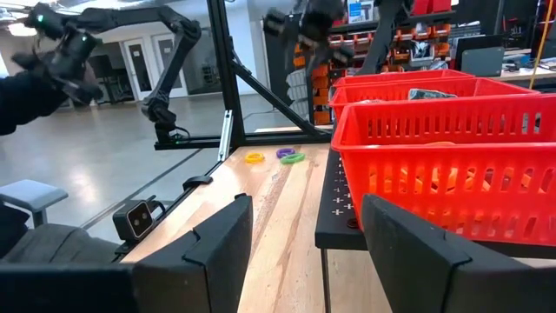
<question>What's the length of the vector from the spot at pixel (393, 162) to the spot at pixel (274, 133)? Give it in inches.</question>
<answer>Just about 27.8 inches.</answer>
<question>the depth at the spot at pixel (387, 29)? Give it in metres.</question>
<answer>About 0.706 metres.</answer>
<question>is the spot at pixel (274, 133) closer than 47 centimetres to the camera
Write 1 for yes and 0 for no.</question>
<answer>0</answer>
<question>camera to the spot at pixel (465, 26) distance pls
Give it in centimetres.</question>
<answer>Its depth is about 366.8 centimetres.</answer>
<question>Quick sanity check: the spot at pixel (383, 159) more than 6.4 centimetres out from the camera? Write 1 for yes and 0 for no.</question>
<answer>1</answer>
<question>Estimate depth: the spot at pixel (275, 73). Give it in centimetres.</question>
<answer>It's about 358.7 centimetres away.</answer>
